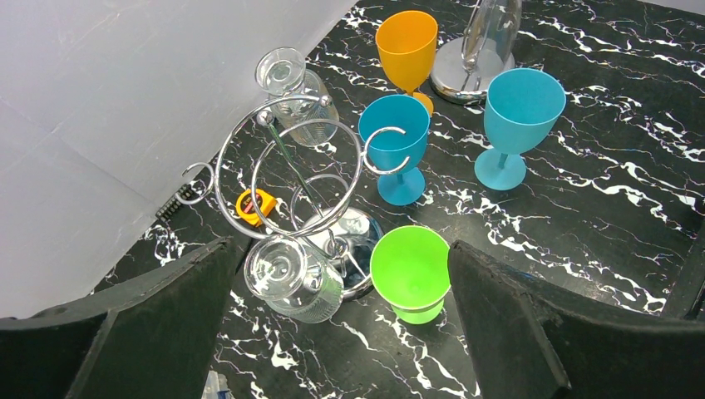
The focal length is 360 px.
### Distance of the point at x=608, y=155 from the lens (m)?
0.528 meters.

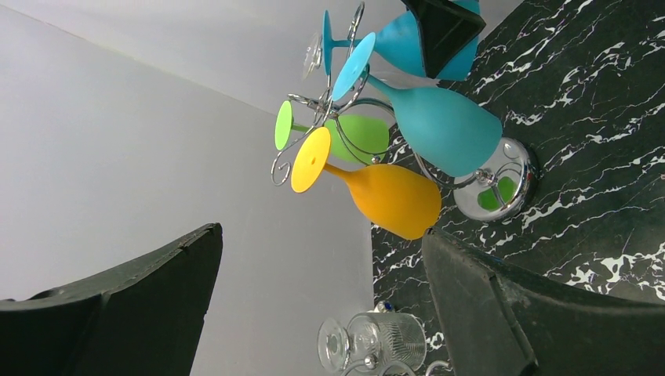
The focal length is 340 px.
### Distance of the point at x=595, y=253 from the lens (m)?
0.398 meters.

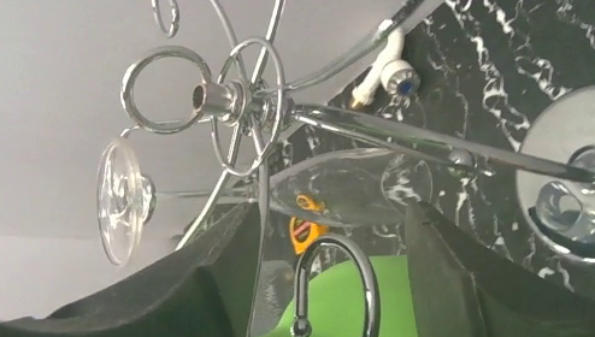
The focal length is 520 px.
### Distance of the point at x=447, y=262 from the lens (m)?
0.098 meters.

